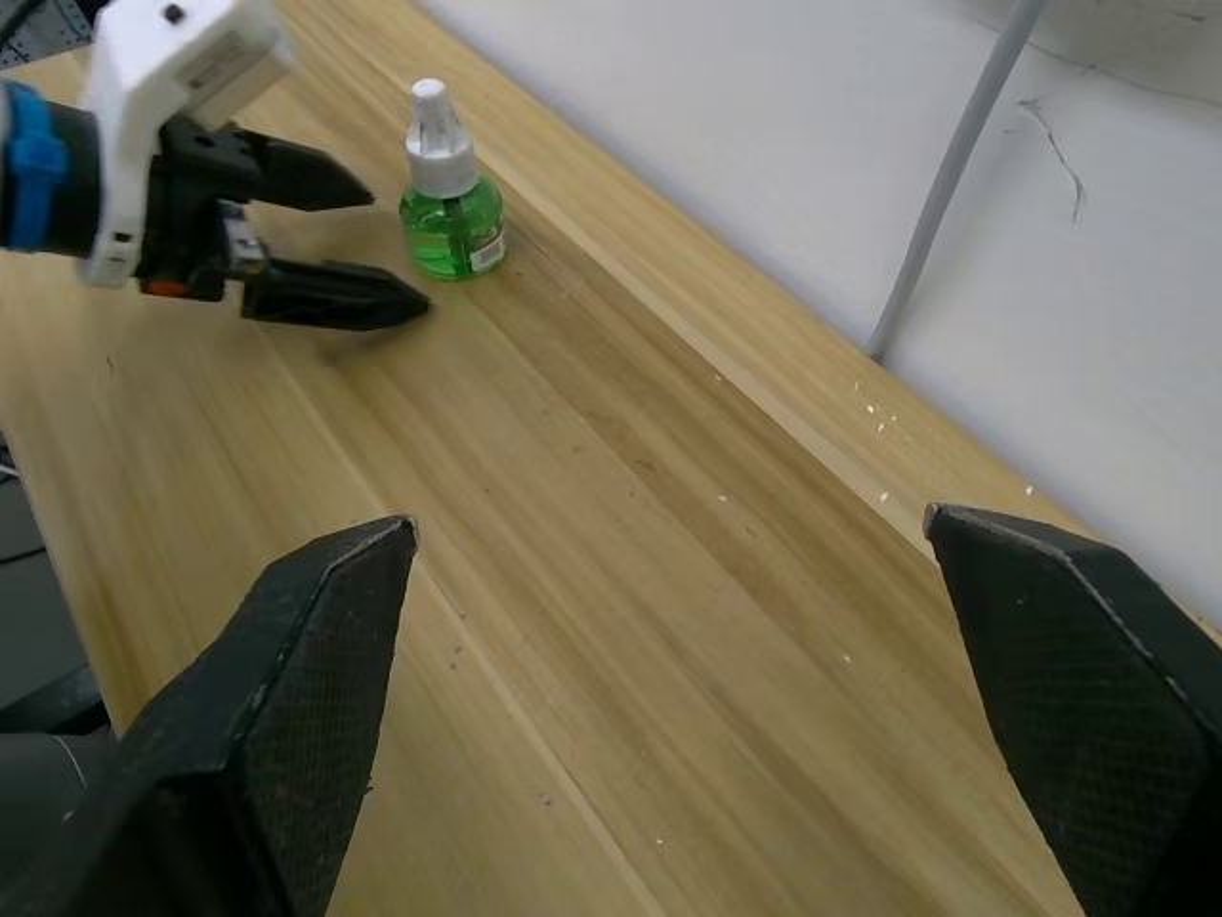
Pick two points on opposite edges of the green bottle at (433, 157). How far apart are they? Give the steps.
Real size ≈ 8.0 cm
Opposite edges: (412, 93), (473, 275)
Size in the image = sqrt((473 - 412)^2 + (275 - 93)^2) = 192 px
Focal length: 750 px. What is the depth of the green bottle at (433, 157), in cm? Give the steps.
Depth = focal length * real size / size in the image = 750 * 8.0 / 192 = 31.2 cm
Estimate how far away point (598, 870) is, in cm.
21.4
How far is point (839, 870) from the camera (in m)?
0.214
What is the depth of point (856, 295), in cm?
33.3
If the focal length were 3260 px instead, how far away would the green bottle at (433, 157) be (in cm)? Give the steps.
Depth = focal length * real size / size in the image = 3260 * 8.0 / 192 = 135.8 cm
